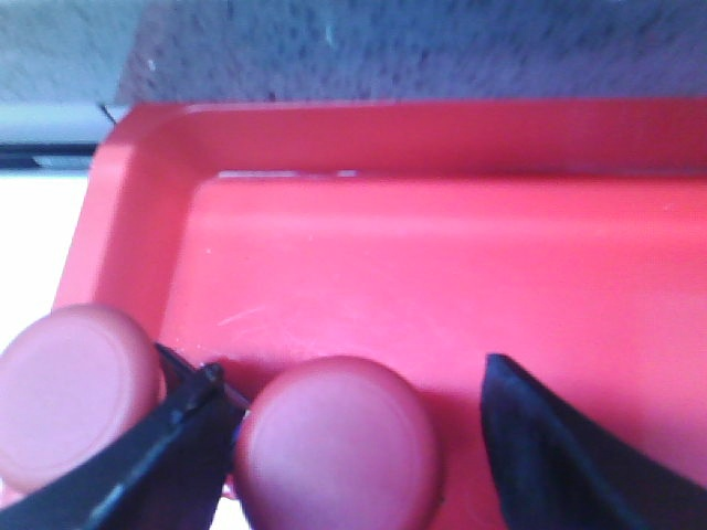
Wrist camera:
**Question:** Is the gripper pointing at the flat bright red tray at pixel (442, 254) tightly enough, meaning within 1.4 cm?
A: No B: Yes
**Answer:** A

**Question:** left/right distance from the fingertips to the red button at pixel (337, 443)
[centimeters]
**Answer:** 0.5 cm left

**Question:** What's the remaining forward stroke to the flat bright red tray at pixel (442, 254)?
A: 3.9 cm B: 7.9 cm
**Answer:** B

